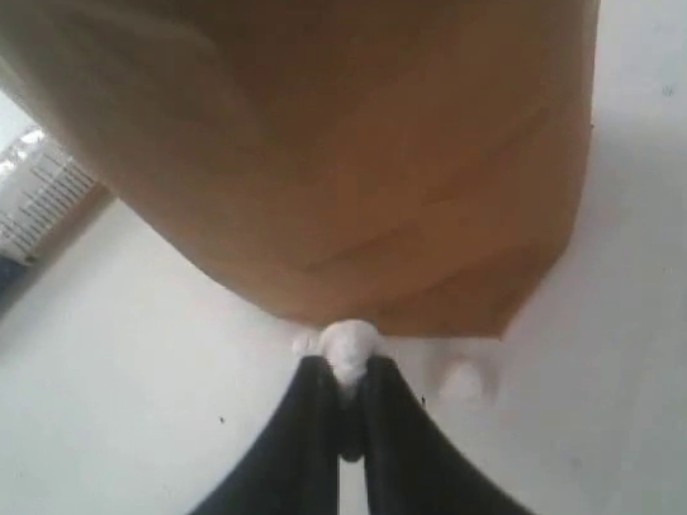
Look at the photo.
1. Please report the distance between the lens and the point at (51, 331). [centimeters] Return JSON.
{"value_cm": 38}
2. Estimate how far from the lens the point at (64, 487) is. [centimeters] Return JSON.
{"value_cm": 33}
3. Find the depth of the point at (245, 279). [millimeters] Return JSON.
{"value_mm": 249}
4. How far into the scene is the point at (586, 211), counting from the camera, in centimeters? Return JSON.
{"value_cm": 34}
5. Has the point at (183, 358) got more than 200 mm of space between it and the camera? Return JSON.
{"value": true}
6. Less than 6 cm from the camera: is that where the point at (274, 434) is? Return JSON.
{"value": false}
